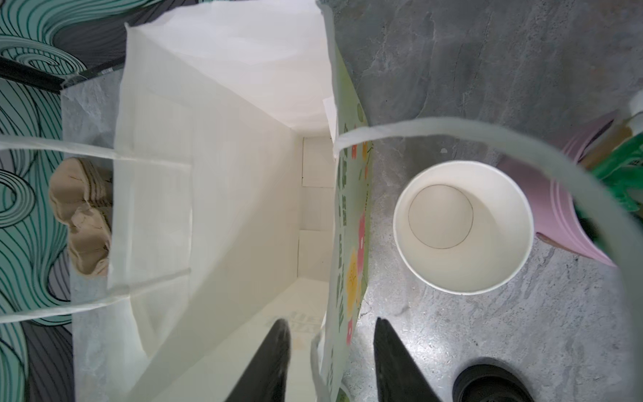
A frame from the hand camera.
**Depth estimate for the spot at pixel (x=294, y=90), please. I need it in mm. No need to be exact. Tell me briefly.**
It's about 197 mm away.

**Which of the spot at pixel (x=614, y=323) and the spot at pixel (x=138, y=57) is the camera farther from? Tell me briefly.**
The spot at pixel (x=614, y=323) is further.

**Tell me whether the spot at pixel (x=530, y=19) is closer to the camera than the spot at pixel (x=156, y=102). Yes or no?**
No

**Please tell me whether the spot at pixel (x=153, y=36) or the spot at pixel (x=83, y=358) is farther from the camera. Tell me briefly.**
Farther: the spot at pixel (x=83, y=358)

